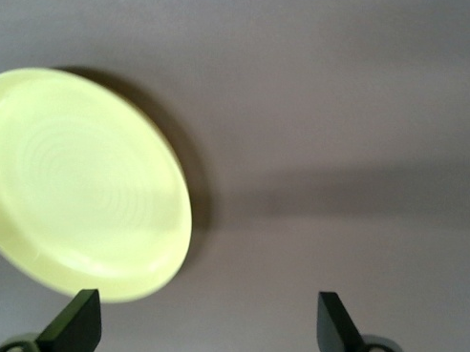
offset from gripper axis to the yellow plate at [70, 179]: 11.1 cm left, 3.7 cm up
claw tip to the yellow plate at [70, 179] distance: 16.3 cm
